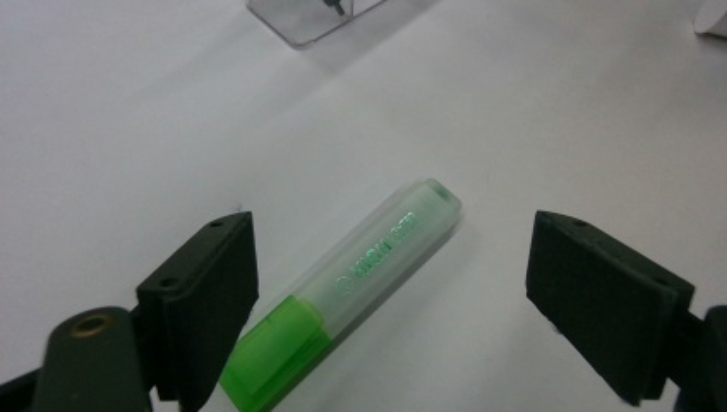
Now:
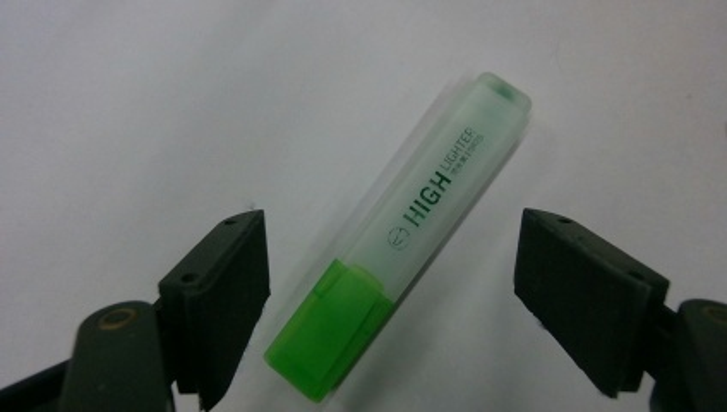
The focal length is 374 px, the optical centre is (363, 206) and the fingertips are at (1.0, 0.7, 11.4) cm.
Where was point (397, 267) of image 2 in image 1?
[339, 308]
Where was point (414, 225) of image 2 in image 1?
[357, 277]
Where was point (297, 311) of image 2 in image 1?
[248, 333]
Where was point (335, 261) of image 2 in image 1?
[290, 296]
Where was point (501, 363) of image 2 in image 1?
out of view
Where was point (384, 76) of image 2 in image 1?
[357, 169]
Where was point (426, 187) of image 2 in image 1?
[371, 250]
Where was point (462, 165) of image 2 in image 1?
[402, 238]
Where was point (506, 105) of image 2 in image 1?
[441, 202]
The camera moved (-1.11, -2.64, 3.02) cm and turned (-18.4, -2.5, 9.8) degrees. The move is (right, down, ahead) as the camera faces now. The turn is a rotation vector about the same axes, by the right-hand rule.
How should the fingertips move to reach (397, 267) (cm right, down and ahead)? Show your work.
Same point in image 1: (339, 308)
Lens distortion: small
Without the rotation = (339, 308) rotated by (18.4, 2.5, -9.8) degrees = (363, 187)
Shift in y = 187 - 267 = -80 px
Pixels from centre = 187 - 206 = -19 px
Depth = (focal length · move down - pixels from centre · move ahead) / shift = (374 · (-2.64) - (-19) · 3.02) / (-80) = (-987.36 - (-57.38)) / (-80) = -929.98 / (-80) = 11.6 cm
Right of the camera = (x - centre x) · depth / focal length = (397 - 363) · 11.6 / 374 = 1.1 cm
Down from the camera = (y - centre y) · depth / focal length = (267 - 206) · 11.6 / 374 = 1.9 cm
From the fingertips = (right, down, depth) - fingertips = (1.1, 1.9, 11.6) - (1.0, 0.7, 11.4) = (0.1, 1.2, 0.2) cm
Between the fingers? maybe
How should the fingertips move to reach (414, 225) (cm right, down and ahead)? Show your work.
Same point in image 1: (357, 277)
Lens distortion: small
Without the rotation = (357, 277) rotated by (18.4, 2.5, -9.8) degrees = (375, 155)
Shift in y = 155 - 225 = -70 px
Pixels from centre = 155 - 206 = -51 px
Depth = (focal length · move down - pixels from centre · move ahead) / shift = (374 · (-2.64) - (-51) · 3.02) / (-70) = (-987.36 - (-154.02)) / (-70) = -833.34 / (-70) = 11.9 cm
Right of the camera = (x - centre x) · depth / focal length = (414 - 363) · 11.9 / 374 = 1.6 cm
Down from the camera = (y - centre y) · depth / focal length = (225 - 206) · 11.9 / 374 = 0.6 cm
From the fingertips = (right, down, depth) - fingertips = (1.6, 0.6, 11.9) - (1.0, 0.7, 11.4) = (0.6, -0.1, 0.5) cm
Between the fingers? maybe
